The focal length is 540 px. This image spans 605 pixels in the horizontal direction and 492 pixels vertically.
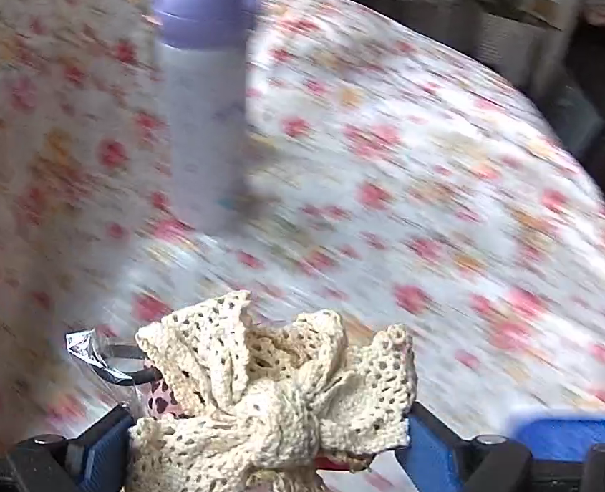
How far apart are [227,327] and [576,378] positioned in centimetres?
28.6

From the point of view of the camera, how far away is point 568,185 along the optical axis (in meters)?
0.463

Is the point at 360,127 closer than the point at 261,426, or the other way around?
the point at 261,426

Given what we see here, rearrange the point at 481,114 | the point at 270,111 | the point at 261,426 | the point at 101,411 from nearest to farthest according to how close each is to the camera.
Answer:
1. the point at 261,426
2. the point at 101,411
3. the point at 270,111
4. the point at 481,114

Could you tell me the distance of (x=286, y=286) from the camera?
35.7cm

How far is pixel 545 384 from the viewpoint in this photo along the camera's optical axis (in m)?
0.317

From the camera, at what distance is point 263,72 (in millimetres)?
520

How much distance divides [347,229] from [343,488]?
20.2cm

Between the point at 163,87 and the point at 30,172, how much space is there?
0.101m

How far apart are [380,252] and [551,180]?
208 millimetres

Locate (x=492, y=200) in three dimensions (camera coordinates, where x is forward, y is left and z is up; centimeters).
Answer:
(45.4, -16.8, 4.2)

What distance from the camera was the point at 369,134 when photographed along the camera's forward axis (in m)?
0.503

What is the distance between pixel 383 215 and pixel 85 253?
0.741ft

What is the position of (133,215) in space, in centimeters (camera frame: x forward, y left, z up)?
(37.9, 12.3, 2.3)

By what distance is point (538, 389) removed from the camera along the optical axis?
315 millimetres

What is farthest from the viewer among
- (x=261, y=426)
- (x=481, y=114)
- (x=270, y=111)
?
(x=481, y=114)

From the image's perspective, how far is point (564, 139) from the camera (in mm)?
1005

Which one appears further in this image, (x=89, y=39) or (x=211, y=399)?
(x=89, y=39)

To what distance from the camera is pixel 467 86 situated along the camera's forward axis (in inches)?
25.19

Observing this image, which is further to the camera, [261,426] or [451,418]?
[451,418]

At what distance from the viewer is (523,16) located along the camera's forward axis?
1.022 meters

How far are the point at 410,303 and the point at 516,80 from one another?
0.879 meters

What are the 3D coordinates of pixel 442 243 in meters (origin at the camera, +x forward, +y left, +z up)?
(0.404, -0.108, 0.003)
